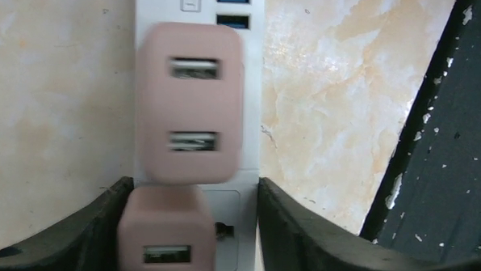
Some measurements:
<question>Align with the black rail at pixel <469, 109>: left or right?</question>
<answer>Going by the photo, right.</answer>
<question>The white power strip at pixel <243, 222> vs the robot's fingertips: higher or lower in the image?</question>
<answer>In the image, the white power strip at pixel <243, 222> appears lower than the robot's fingertips.</answer>
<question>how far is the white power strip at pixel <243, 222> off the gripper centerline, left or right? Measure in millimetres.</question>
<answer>19 millimetres to the right.</answer>
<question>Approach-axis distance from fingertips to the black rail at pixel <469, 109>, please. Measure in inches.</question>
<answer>Around 1.8 inches forward.</answer>
